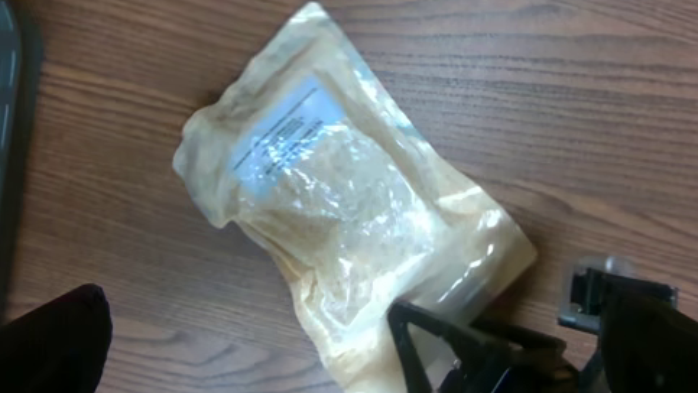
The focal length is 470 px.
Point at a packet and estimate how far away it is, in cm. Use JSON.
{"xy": [307, 162], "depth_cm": 30.2}
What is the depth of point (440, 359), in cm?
29.2
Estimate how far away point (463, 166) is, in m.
0.324
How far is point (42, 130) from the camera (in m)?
0.315
